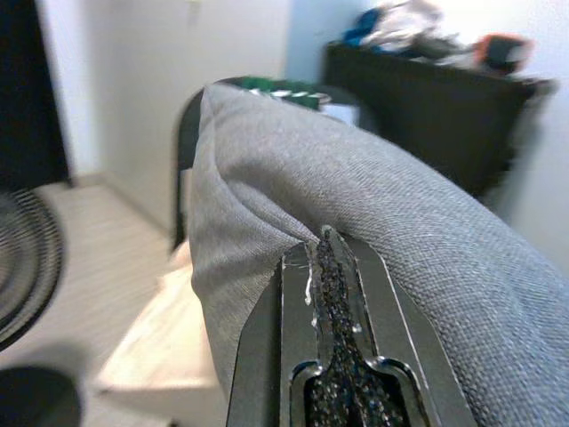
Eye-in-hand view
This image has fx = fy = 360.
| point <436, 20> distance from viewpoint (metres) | 0.912 |
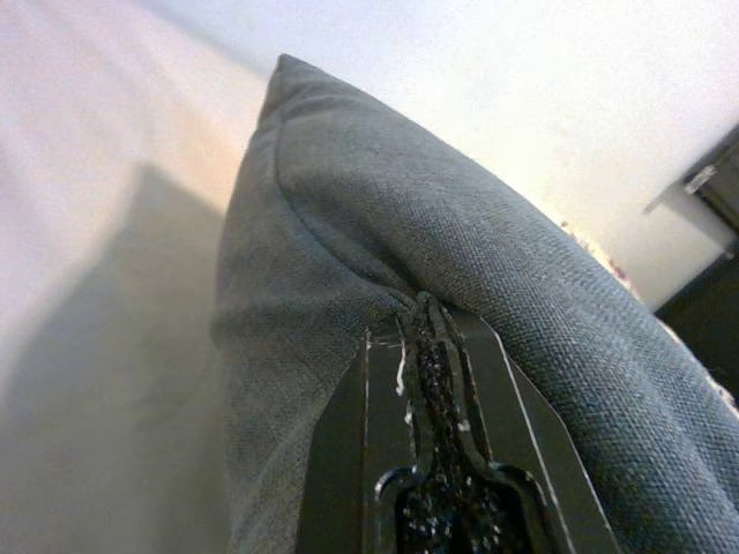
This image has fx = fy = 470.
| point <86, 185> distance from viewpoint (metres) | 0.305 |
